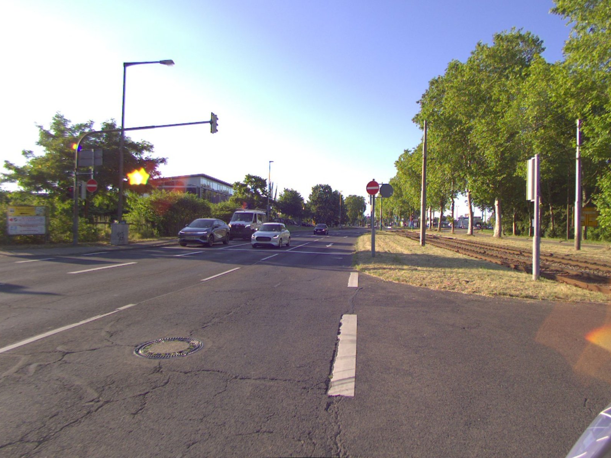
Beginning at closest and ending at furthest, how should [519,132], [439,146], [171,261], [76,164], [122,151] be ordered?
1. [171,261]
2. [76,164]
3. [122,151]
4. [519,132]
5. [439,146]

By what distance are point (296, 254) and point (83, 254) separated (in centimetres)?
881

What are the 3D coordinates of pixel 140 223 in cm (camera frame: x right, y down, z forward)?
(-1180, -38, 2717)

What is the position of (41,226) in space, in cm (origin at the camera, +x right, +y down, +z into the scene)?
(-1245, -10, 1801)

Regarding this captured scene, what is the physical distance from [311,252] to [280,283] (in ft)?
32.0

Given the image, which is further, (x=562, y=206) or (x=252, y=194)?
(x=562, y=206)

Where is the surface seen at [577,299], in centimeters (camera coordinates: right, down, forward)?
(550, 136, 763)

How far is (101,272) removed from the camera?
1035 cm

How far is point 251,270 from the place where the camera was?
11.7 meters

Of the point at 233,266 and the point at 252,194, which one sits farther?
the point at 252,194

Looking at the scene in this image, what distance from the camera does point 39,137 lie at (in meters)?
23.6

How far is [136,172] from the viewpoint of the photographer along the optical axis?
23.8m

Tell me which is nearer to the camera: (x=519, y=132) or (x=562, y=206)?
(x=519, y=132)

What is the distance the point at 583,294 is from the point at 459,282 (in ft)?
8.06

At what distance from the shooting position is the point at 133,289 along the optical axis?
822cm

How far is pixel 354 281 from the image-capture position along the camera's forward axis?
983 centimetres

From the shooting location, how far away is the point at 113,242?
20383 millimetres

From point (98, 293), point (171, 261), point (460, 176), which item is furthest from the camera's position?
point (460, 176)

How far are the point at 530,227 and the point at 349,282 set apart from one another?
7822 centimetres

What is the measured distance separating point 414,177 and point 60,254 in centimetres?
7038

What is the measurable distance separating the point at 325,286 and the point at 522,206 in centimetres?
8334

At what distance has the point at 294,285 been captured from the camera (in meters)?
8.93

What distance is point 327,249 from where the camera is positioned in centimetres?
2119
